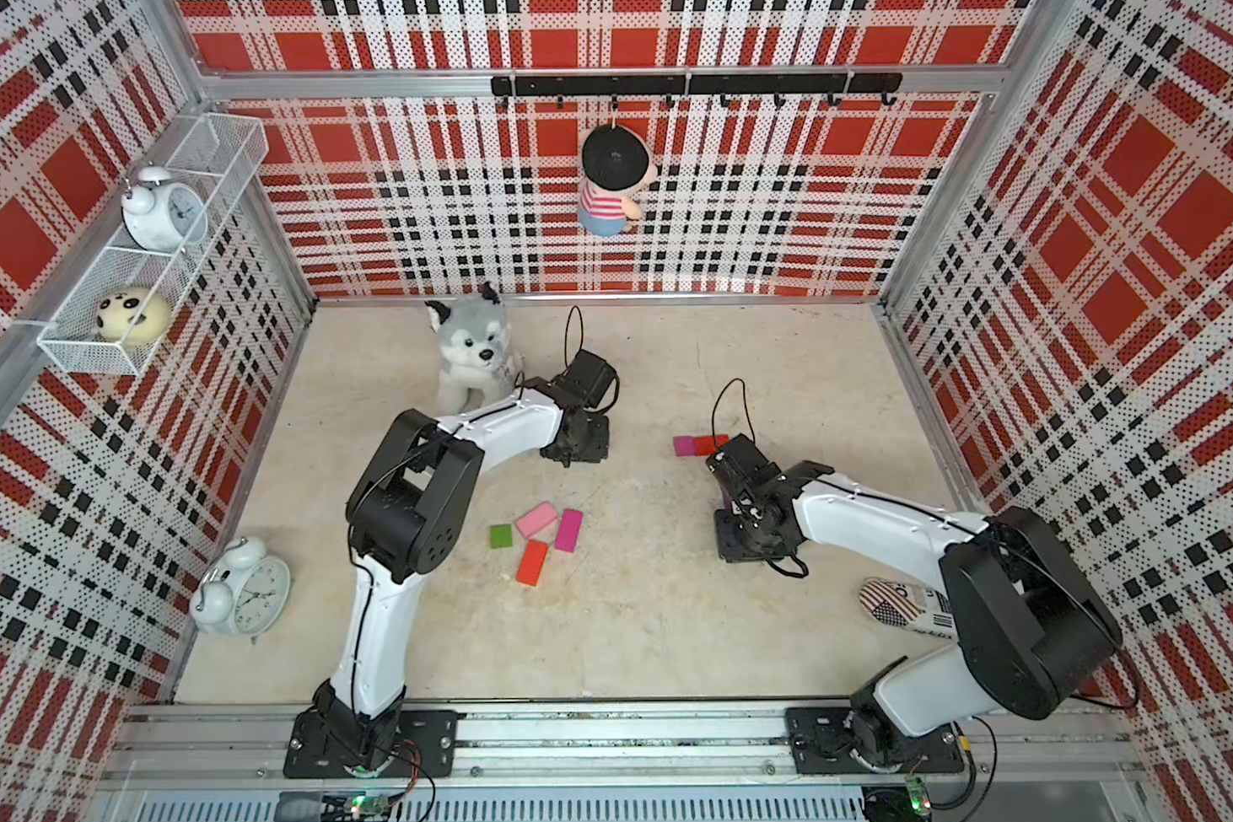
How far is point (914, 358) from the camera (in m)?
1.20
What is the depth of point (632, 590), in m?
0.88
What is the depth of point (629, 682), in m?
0.80
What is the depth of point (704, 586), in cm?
88.2
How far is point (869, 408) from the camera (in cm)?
107.5
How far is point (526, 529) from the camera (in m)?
0.93
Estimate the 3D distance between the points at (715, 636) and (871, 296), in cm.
78.5
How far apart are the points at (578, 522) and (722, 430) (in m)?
0.30
